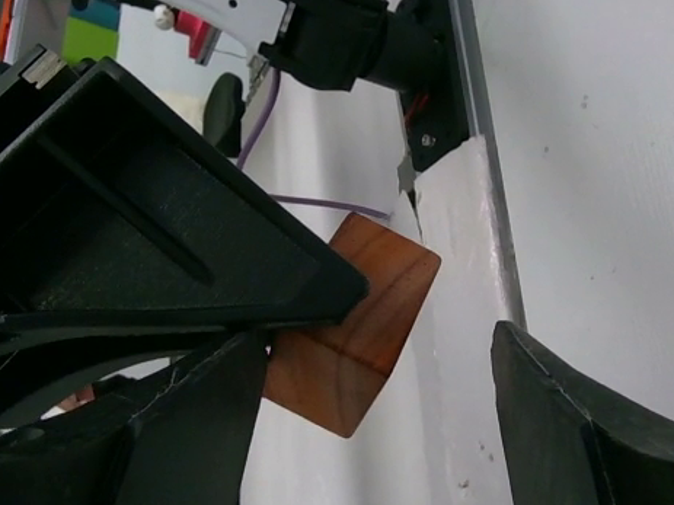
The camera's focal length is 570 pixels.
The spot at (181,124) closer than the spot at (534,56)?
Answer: Yes
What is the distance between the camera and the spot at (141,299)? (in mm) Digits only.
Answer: 136
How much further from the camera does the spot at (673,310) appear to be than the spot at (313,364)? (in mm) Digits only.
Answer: 140
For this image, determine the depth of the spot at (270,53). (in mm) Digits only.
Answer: 448
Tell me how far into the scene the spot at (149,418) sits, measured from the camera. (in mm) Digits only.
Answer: 85
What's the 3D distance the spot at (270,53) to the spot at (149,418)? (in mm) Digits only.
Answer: 404
